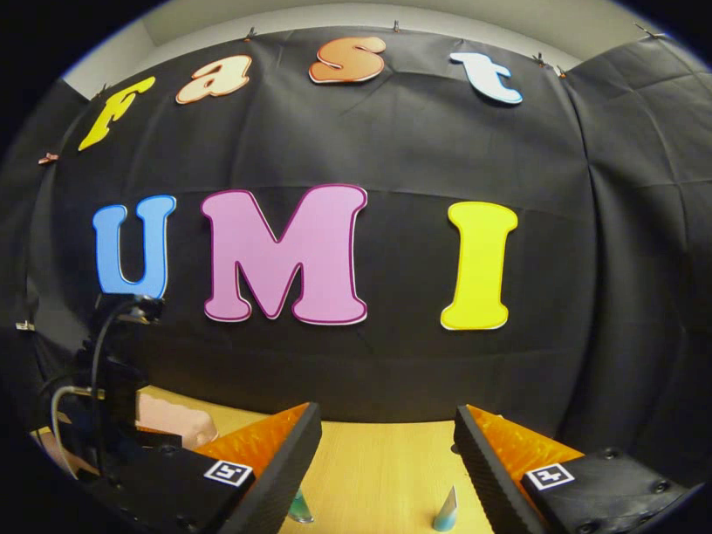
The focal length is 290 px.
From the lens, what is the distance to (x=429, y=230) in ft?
1.815

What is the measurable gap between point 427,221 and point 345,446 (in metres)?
0.596

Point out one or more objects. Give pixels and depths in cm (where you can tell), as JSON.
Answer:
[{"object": "suitcase", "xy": [176, 421]}, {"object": "black cloth wall", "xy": [394, 138], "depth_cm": 56.9}]

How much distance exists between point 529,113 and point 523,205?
36.2 cm

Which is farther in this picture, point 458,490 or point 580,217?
point 580,217

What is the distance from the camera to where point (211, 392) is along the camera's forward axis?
0.607 m

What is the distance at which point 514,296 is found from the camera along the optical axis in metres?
0.554

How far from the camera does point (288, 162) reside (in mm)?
563

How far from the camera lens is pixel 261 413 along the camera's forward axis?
0.610 meters

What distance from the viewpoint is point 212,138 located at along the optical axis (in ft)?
1.873

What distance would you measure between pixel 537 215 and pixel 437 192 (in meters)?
0.264

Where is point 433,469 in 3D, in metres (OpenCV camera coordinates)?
(0.143, 0.463, 0.406)

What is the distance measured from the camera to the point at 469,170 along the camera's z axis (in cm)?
56.4

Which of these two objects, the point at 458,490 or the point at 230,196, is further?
the point at 230,196

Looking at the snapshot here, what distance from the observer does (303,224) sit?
0.552 metres

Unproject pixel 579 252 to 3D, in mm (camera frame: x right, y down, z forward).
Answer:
(577, -55, 557)

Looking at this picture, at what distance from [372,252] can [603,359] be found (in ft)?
2.254

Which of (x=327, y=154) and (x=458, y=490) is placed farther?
(x=327, y=154)
